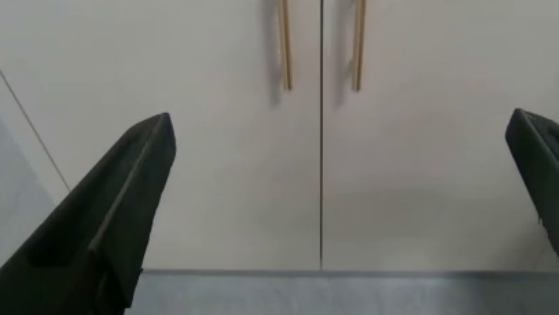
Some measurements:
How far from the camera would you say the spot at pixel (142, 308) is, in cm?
91.6 cm
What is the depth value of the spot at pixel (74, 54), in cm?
51.5 cm
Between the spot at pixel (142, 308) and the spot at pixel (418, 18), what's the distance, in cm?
76.0 cm
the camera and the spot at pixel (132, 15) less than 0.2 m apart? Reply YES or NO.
NO
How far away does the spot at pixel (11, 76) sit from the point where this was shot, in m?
0.539 m
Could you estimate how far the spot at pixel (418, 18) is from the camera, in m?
0.464 m
